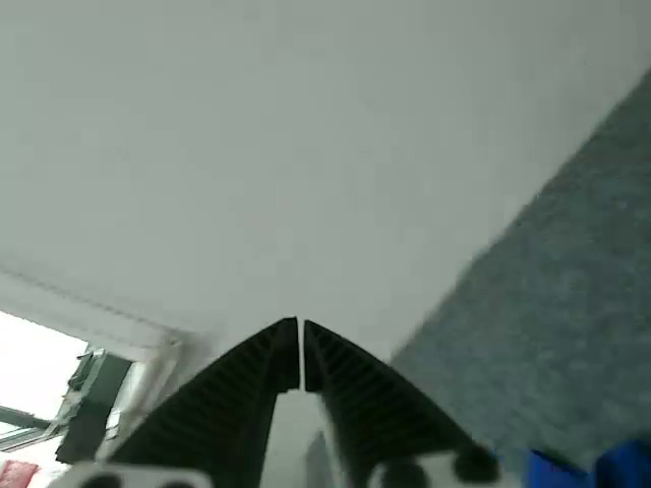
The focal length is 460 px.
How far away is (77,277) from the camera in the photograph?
524mm

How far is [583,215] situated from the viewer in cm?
41.6

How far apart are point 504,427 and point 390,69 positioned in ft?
1.090

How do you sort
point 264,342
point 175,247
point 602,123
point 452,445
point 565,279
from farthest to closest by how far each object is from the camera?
point 175,247
point 602,123
point 565,279
point 264,342
point 452,445

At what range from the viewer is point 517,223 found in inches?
19.36

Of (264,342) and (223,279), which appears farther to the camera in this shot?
(223,279)

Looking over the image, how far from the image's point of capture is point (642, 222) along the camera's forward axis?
1.173ft

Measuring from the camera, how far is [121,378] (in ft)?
1.896

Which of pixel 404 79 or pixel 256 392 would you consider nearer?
pixel 256 392

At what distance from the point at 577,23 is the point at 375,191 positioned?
23.5cm

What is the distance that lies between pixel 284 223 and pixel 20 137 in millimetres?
278

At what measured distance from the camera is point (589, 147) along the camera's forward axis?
0.446 metres

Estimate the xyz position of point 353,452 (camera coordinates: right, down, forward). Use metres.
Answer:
(0.005, 0.037, 0.082)

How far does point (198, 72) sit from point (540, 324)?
1.263ft

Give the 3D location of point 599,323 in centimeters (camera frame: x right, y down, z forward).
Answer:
(21.0, 6.0, 35.1)

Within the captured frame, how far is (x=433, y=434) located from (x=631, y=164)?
0.405 meters

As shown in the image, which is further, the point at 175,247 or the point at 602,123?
the point at 175,247

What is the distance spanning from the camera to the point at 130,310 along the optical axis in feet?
1.799

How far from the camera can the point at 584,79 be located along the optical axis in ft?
1.425

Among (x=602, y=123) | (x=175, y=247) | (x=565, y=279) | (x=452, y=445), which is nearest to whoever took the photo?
(x=452, y=445)

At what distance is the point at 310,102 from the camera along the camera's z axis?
44.2cm

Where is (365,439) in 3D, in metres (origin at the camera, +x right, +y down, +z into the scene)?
(0.008, 0.036, 0.085)

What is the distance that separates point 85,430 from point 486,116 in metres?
0.580
